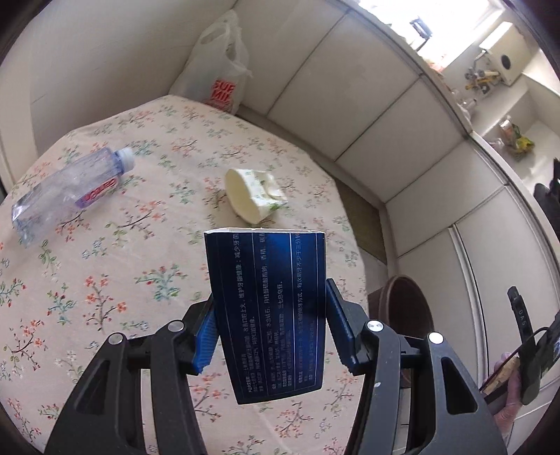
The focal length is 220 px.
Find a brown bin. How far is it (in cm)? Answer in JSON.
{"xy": [409, 308], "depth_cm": 46.7}
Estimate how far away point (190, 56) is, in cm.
55.1
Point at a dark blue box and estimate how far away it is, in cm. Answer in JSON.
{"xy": [269, 308], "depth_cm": 9.4}
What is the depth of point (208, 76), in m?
0.594
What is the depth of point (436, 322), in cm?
55.5
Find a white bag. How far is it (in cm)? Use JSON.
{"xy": [217, 66], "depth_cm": 57.0}
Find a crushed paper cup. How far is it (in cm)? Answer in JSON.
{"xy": [252, 194], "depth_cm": 28.3}
